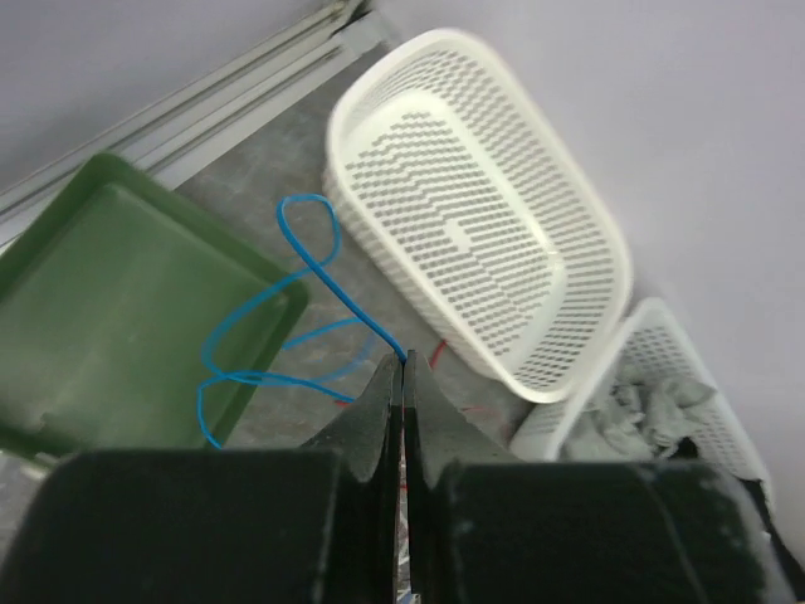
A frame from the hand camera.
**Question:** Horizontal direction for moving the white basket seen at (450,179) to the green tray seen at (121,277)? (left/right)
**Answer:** left

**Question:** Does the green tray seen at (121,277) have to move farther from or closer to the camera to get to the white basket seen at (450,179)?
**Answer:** farther

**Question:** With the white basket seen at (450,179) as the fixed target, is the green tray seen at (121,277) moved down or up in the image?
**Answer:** up

